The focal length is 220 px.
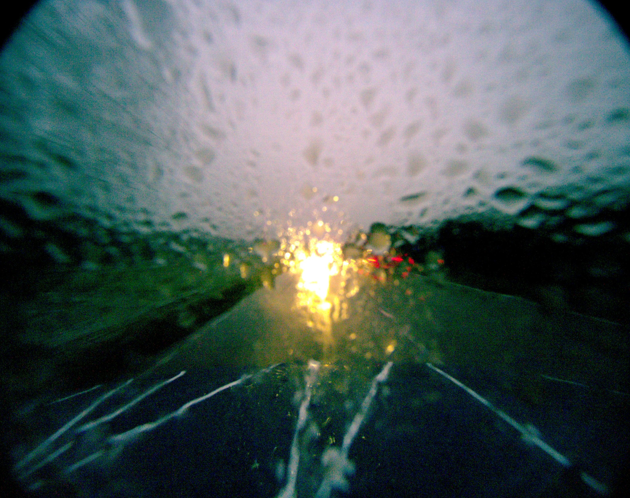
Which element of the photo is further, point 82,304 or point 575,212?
point 82,304

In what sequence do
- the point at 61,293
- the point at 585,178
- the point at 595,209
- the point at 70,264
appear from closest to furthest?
1. the point at 70,264
2. the point at 595,209
3. the point at 585,178
4. the point at 61,293

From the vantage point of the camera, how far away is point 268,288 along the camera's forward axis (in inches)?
398

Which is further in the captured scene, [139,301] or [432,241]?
[139,301]

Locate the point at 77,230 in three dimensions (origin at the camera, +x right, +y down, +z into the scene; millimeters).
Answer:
(-6969, -603, 6456)

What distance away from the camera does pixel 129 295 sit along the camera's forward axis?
84.1 feet

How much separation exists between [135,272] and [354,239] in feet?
188

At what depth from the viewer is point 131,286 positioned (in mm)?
33404

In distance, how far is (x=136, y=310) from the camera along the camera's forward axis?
1932 cm

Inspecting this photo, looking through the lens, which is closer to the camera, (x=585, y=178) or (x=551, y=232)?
(x=551, y=232)

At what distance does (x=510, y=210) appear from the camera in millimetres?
16631

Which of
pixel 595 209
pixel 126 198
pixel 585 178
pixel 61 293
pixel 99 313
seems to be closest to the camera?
pixel 126 198

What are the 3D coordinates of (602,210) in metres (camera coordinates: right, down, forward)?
(13.43, -1.91, 10.39)

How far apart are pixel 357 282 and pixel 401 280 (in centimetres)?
208

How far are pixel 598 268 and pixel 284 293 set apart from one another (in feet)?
38.9

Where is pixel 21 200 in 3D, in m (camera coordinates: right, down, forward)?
(-6.85, -1.18, 5.13)

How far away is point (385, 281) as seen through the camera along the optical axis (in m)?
10.1

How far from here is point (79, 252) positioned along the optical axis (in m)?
6.62

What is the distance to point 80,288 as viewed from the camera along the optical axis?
33.7 metres

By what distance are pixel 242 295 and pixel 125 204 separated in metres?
5.99

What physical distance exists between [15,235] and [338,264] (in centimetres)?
2134

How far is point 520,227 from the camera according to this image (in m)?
12.7

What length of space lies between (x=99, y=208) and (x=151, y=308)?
16446 mm
